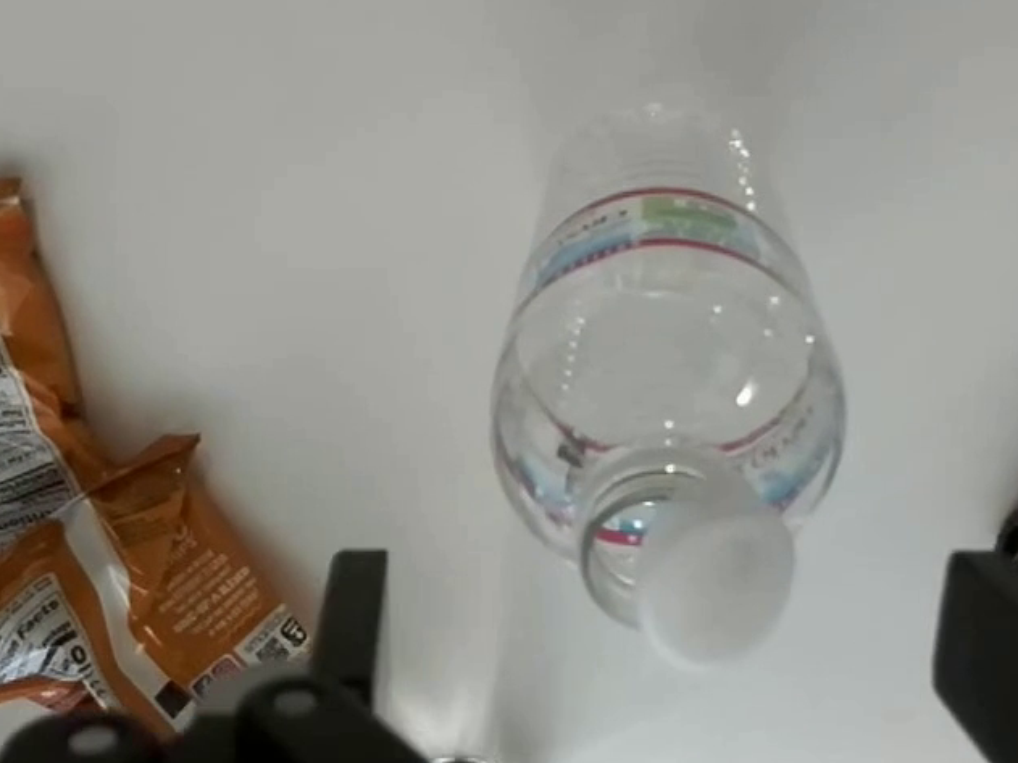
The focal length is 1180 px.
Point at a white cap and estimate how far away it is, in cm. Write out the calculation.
Position in the image: (718, 544)
Edge pixels: (713, 494), (713, 663)
Apparent span = 663 - 494 = 169 px
Actual span ~ 2.4 cm
Depth = focal length * actual span / apparent span = 1180 * 2.4 / 169 = 16.8 cm
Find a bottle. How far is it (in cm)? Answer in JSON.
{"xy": [668, 386], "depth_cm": 19.2}
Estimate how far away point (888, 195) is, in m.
0.331
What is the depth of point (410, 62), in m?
0.332
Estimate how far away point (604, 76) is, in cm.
32.7
